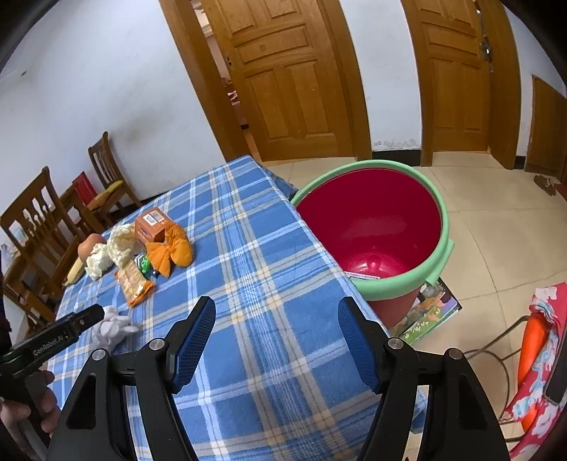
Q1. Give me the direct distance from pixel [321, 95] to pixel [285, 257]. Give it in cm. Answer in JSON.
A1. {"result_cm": 143}

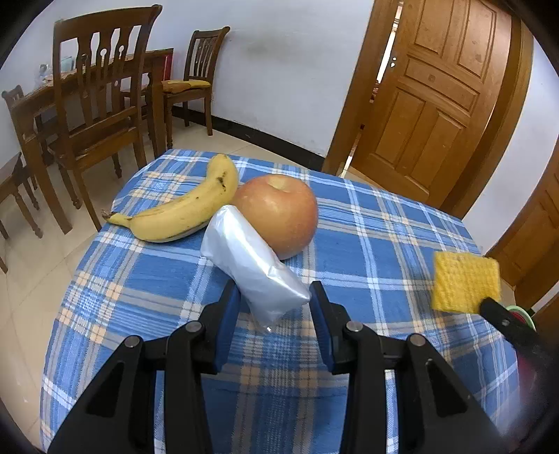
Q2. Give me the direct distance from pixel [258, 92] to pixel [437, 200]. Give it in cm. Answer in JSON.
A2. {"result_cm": 147}

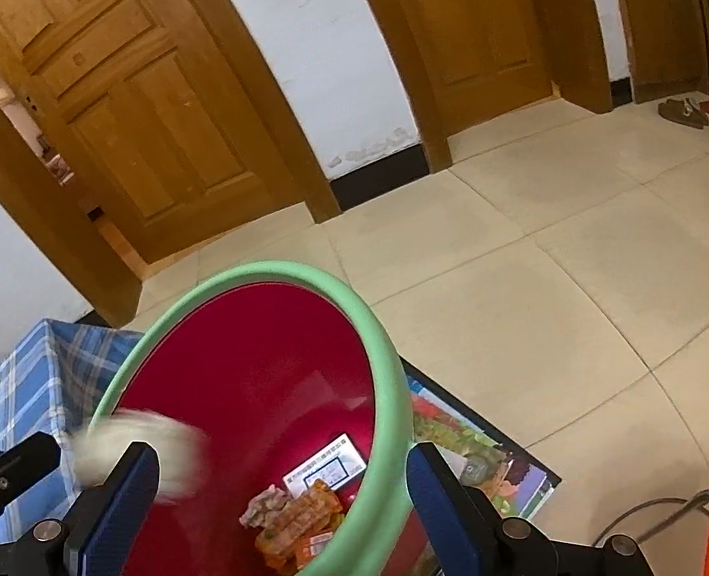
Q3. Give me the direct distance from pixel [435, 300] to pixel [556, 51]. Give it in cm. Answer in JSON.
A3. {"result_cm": 140}

